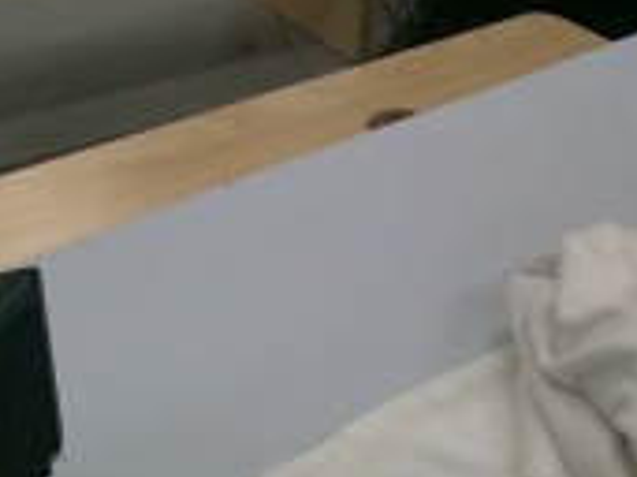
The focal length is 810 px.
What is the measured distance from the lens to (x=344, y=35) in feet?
6.931

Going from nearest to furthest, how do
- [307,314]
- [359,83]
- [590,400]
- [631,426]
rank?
1. [631,426]
2. [590,400]
3. [307,314]
4. [359,83]

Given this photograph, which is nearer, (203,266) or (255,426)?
(255,426)

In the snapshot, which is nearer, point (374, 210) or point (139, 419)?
point (139, 419)

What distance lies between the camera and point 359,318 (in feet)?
1.227

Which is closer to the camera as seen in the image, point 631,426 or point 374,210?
point 631,426

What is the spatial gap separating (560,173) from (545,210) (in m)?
0.041

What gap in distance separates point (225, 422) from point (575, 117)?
33.1 centimetres

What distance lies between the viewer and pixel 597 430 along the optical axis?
0.898ft

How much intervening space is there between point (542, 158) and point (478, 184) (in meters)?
0.054

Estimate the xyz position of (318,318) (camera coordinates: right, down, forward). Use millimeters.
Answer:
(1, 37, 373)

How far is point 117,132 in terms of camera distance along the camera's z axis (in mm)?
1792

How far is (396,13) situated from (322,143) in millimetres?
1653

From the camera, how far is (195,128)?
0.535 m

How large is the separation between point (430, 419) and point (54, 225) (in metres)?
0.239

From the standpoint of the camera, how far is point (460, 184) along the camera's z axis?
464mm

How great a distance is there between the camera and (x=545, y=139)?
507mm

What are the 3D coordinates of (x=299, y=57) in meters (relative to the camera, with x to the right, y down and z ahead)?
(-0.043, -0.457, 2.095)

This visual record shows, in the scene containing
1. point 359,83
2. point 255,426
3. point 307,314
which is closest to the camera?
point 255,426

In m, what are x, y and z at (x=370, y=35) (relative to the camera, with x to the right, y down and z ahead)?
(0.135, -0.509, 2.062)

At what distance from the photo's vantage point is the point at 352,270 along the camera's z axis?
40.1 cm

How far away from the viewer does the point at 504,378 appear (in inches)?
13.47

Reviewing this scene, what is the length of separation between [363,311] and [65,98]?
1661 mm
